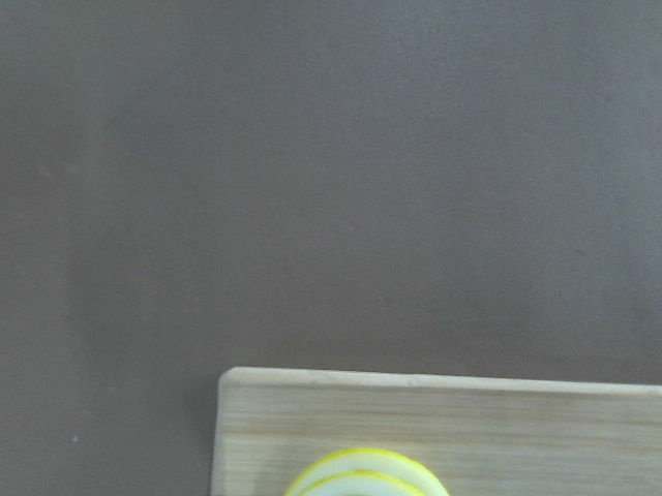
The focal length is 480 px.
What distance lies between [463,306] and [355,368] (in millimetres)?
48

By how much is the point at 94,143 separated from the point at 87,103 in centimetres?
1.7

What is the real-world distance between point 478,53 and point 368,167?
0.066 m

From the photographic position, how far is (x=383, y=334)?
0.182 meters

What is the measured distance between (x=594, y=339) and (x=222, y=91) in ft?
0.575

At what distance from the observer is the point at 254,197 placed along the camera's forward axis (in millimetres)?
190

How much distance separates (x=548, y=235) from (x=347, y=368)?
0.094 metres

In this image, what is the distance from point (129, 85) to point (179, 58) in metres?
0.023

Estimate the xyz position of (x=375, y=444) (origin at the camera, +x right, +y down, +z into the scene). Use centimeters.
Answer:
(1.5, 6.8, 16.5)

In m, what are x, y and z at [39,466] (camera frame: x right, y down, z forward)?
(-0.109, 0.082, 0.177)

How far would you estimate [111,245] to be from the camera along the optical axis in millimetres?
188

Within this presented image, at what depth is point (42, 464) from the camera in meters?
0.178

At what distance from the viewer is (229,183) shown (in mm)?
191

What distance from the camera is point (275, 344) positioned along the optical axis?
0.598ft

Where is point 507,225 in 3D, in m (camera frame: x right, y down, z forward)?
(0.068, -0.008, 0.187)

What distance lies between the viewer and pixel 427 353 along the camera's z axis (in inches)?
7.13

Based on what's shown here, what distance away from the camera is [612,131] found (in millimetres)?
191

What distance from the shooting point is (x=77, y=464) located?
17.7cm
